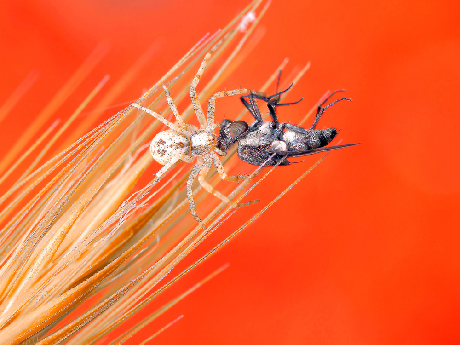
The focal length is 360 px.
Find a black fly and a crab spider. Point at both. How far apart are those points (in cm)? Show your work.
Black fly: pixel (276, 134), depth ≈ 2.2 cm
Crab spider: pixel (193, 140), depth ≈ 2.7 cm
Offset in the image plane ≈ 0.5 cm
Depth offset = 2.7 - 2.2 = 0.5 cm
Straight-line distance = √(offset in the image plane² + depth offset²) = √(0.5² + 0.5²) = 0.7 cm
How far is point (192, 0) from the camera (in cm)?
2.7
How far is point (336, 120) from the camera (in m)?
0.027
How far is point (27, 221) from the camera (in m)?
0.020
